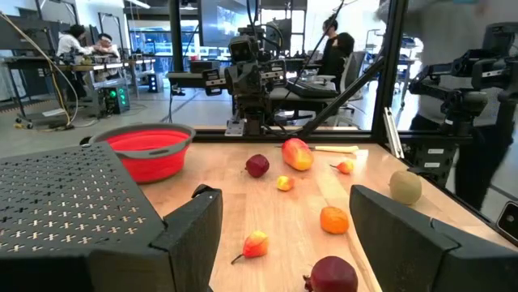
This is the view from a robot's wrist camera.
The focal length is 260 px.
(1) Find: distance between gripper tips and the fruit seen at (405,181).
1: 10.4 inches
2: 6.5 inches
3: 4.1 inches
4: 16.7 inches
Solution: 4
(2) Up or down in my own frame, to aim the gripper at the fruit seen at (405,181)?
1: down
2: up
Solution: 1
